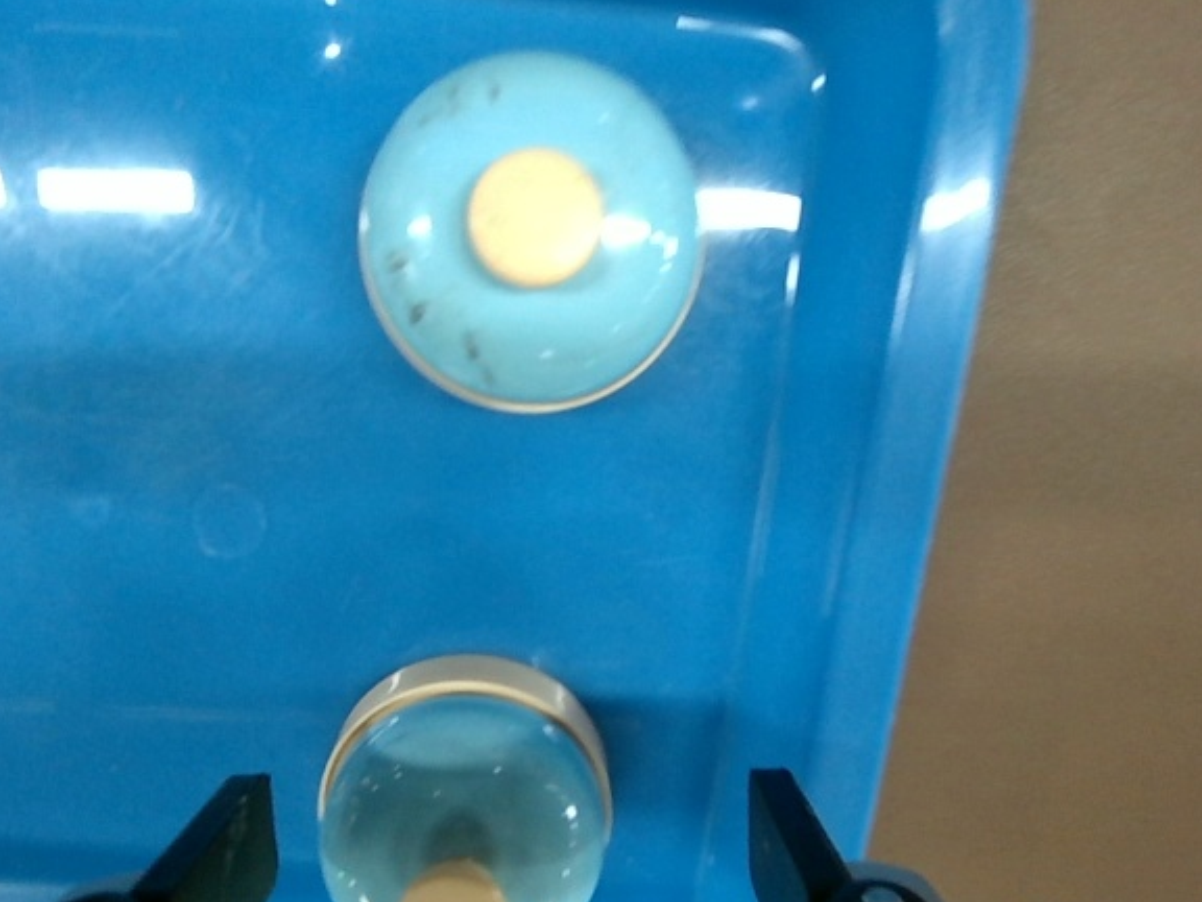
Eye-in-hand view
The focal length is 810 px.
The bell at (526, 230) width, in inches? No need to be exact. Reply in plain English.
The bell at (526, 230) measures 2 in across.
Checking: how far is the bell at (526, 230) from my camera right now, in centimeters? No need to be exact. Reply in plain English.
In camera coordinates, the bell at (526, 230) has a depth of 12 cm.
